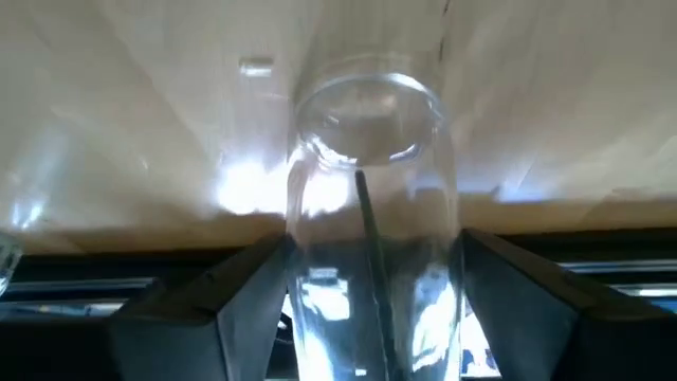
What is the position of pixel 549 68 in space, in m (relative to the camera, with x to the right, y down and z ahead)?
(0.065, -0.037, 0.104)

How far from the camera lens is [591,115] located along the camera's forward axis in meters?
0.121

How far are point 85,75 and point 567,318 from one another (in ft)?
0.462

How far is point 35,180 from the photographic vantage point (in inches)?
6.06

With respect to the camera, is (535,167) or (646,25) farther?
(535,167)

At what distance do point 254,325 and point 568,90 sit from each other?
0.118 meters

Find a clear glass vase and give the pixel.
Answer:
[369,181]

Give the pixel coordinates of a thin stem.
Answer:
(381, 277)

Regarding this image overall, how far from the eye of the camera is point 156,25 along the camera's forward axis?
9.2 cm

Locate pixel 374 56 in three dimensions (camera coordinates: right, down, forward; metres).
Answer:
(0.011, -0.040, 0.103)

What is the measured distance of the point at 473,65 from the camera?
0.103 m

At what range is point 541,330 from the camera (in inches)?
2.69

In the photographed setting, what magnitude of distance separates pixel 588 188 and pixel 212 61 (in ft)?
0.558

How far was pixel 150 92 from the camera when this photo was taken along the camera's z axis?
0.366 ft

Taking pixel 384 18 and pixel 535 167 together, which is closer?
pixel 384 18

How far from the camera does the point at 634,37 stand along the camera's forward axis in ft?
0.314

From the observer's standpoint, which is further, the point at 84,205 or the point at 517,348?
the point at 84,205

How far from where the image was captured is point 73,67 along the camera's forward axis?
4.07 inches

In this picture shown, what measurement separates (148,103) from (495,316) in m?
0.123
